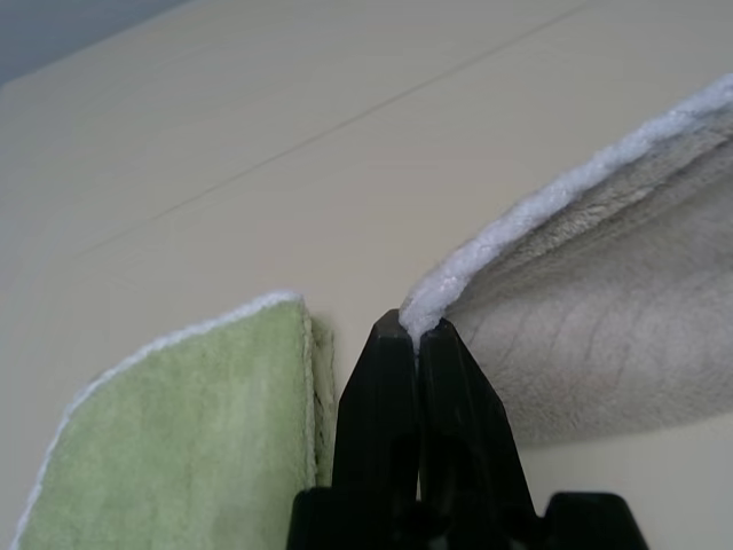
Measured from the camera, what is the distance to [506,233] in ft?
0.39

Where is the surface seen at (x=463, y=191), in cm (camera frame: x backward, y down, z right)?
(-30.0, -6.0, 6.5)

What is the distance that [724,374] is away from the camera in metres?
0.16

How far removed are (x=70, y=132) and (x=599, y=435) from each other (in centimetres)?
62.4

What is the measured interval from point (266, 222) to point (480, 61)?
9.45 inches

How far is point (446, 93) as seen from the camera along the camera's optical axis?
37.9 centimetres

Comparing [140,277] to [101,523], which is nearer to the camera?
[101,523]

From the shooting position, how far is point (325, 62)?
18.69 inches

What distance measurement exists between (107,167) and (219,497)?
0.41m

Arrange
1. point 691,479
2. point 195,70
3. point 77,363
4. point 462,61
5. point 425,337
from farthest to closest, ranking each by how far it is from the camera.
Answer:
1. point 195,70
2. point 462,61
3. point 77,363
4. point 691,479
5. point 425,337

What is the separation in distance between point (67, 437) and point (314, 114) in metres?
0.32

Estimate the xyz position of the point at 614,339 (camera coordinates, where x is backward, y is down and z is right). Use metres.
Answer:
(-0.169, 0.022, 0.094)

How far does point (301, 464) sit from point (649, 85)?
0.34 meters

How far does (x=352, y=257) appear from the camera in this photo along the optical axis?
0.29 metres

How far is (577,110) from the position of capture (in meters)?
0.32

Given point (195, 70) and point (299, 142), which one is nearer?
point (299, 142)

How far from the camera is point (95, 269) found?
35.3 cm

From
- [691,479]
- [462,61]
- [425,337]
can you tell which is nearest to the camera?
[425,337]

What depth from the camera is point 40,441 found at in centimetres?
26.0

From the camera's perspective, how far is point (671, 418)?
168mm

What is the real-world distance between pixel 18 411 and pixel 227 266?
0.15 m

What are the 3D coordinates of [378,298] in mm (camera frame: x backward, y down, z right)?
(-264, 10, 7)

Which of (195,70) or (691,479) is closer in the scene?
(691,479)
